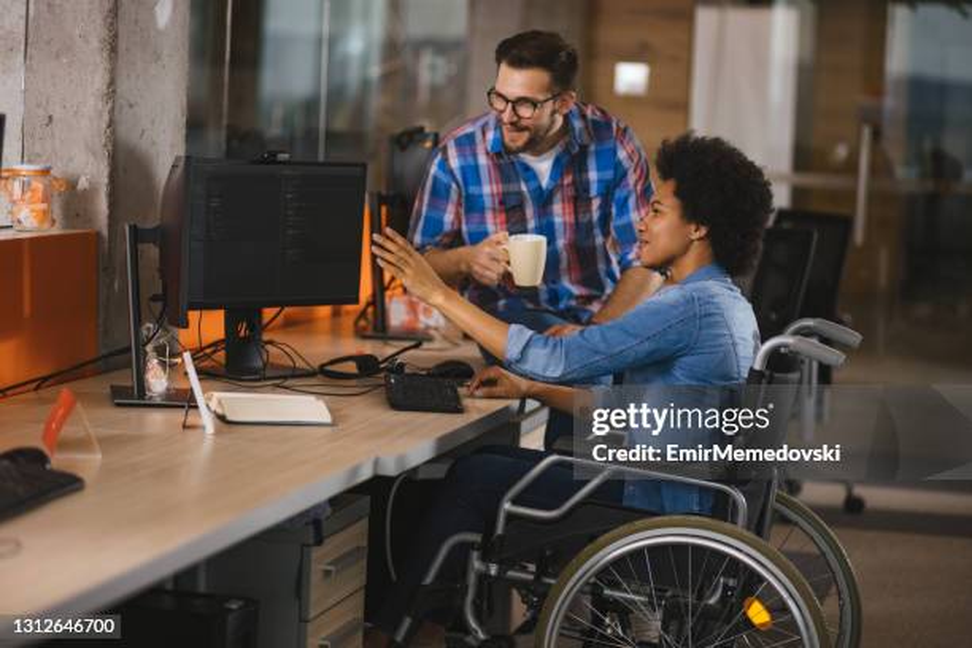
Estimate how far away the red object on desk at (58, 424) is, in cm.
268.4
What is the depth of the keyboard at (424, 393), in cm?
354.6
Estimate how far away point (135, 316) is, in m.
3.354
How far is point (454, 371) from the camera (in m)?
3.902
